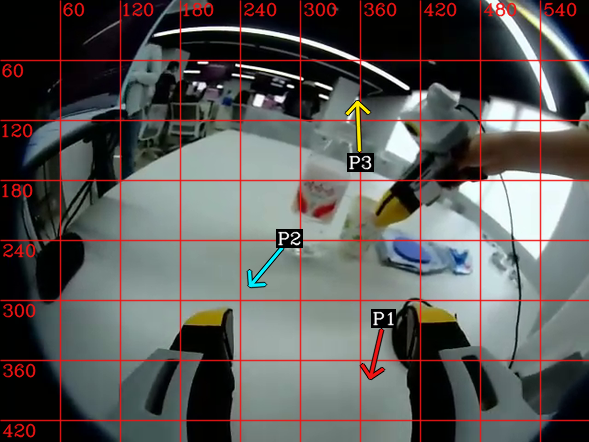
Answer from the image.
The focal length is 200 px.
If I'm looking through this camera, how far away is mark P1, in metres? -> Roughly 0.139 m
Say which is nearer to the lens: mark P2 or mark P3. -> Mark P2
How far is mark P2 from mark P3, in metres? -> Roughly 6.539 m
